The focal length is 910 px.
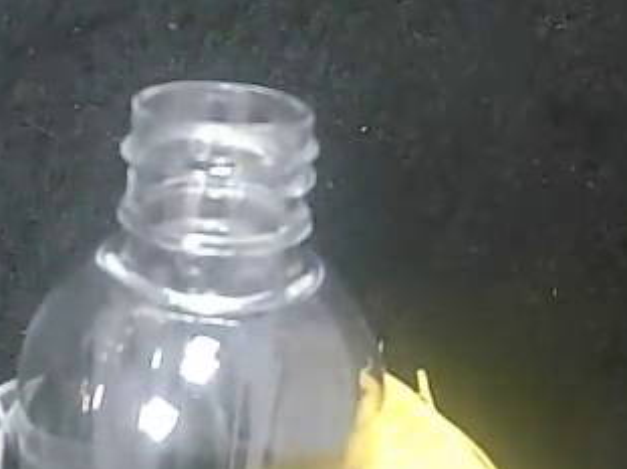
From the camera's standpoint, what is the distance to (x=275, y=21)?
180 millimetres

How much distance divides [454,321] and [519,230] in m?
0.022

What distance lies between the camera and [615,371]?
0.194 m

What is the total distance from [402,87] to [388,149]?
0.013m

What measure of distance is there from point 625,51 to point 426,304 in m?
0.065

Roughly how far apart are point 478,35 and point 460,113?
1.6 cm

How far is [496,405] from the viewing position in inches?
7.43

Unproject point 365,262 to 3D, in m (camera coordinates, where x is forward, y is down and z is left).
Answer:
(0.183, 0.006, -0.010)

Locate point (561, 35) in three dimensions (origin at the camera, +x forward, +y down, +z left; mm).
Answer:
(194, -39, -48)

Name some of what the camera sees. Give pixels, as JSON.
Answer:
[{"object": "uncapped clear plastic bottle", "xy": [208, 208]}]

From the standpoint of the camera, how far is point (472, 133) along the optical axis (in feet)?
0.620

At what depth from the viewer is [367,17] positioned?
18.4 centimetres

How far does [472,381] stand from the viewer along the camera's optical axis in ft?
0.615

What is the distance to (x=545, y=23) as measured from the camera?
7.60 inches

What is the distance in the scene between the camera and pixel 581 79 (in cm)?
19.5
